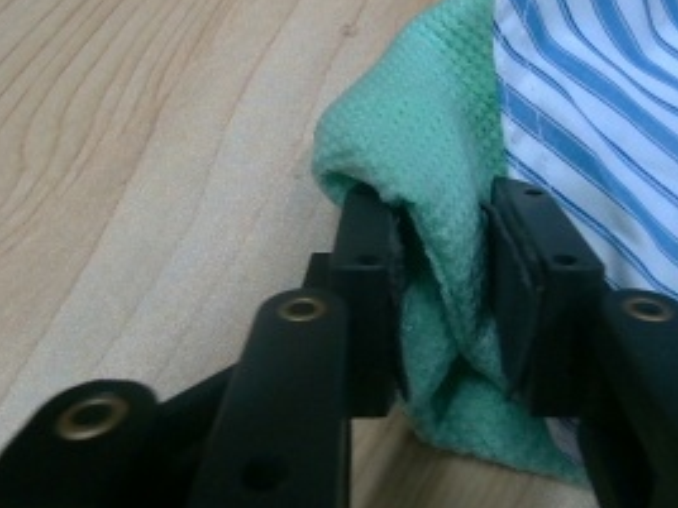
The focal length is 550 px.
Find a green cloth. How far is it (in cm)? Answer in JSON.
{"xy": [411, 130], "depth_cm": 9.4}
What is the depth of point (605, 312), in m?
0.068
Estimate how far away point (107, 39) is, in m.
0.131
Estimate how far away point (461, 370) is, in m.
0.095
